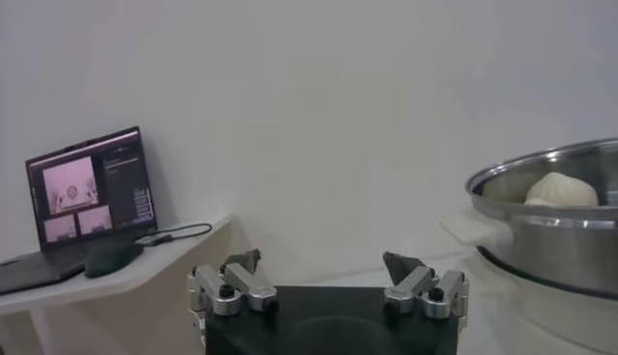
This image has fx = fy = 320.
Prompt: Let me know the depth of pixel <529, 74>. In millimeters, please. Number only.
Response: 615

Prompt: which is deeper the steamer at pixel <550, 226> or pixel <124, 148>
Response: pixel <124, 148>

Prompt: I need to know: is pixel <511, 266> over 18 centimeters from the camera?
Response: yes

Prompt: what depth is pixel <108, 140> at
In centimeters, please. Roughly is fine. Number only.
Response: 84

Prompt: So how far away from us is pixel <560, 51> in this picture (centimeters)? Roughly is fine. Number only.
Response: 60

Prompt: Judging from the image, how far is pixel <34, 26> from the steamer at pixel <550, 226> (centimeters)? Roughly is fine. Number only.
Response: 125

